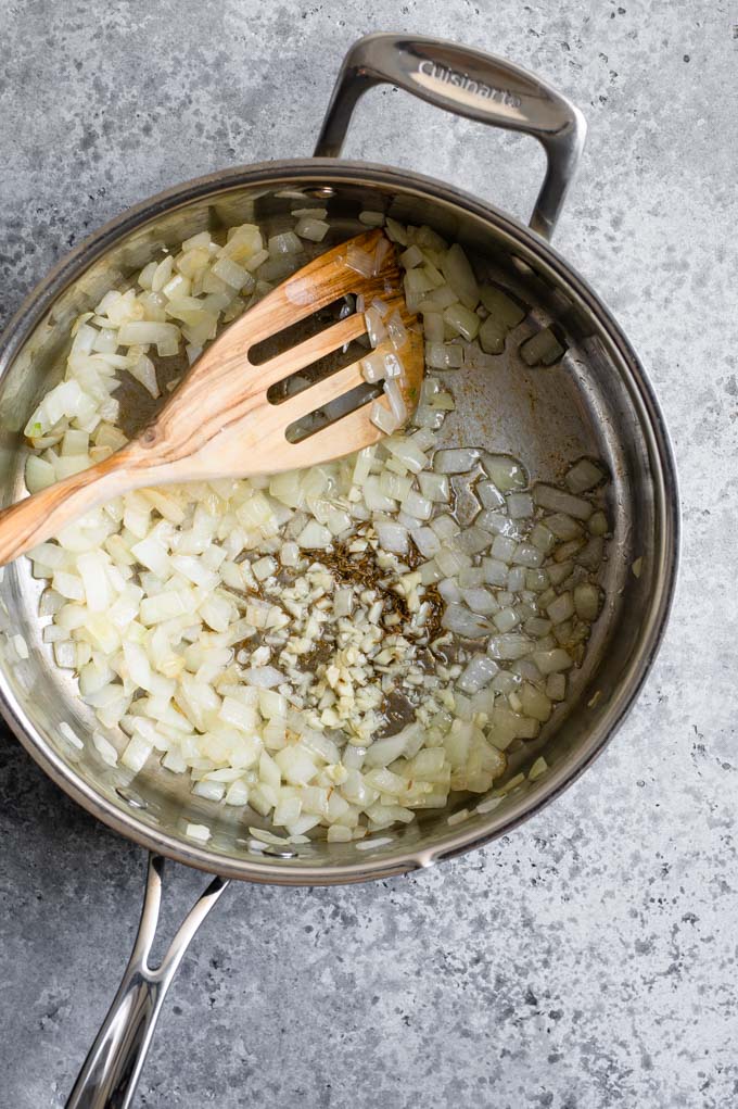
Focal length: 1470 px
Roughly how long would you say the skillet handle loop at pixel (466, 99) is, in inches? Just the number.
4.2
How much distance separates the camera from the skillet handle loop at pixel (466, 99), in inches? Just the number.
24.4
